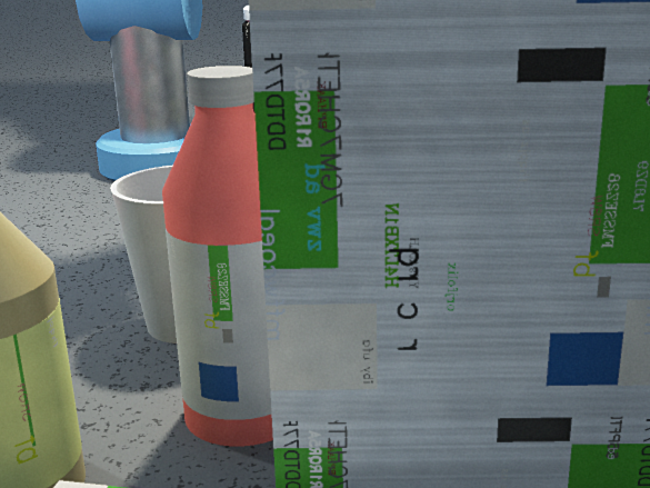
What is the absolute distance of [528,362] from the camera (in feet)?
1.04

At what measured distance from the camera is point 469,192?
293mm

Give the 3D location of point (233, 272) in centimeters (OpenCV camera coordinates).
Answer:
(-4.1, 1.3, 38.3)

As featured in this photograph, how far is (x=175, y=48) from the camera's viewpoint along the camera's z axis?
32.13 inches

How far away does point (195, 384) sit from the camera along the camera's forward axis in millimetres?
412

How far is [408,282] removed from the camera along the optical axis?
0.30 metres

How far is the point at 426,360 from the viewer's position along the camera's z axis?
31.7 cm

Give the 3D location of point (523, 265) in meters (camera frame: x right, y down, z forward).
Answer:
(0.070, 0.007, 0.302)

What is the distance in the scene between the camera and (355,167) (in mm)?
290

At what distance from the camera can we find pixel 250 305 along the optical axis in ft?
1.28

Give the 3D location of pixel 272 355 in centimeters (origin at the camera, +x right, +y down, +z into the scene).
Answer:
(-1.9, 4.1, 31.7)

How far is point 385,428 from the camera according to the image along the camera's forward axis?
1.075ft
